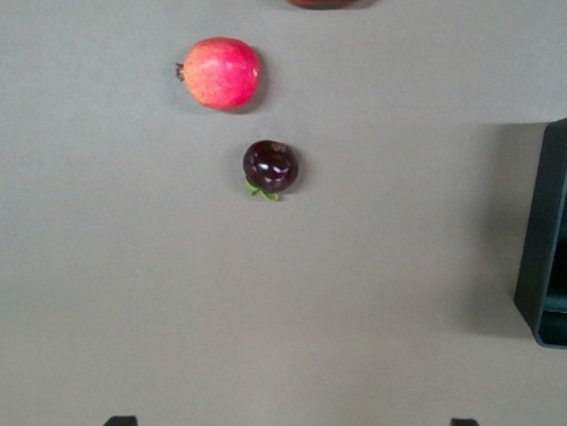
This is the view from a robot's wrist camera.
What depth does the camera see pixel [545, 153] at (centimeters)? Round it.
57 centimeters.
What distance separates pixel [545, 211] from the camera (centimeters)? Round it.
54 centimeters.
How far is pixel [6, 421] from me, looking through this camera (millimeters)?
718 millimeters.
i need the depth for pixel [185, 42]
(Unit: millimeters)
620 millimeters.
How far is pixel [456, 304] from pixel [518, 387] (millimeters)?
138 millimeters.
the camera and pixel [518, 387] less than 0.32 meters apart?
No.
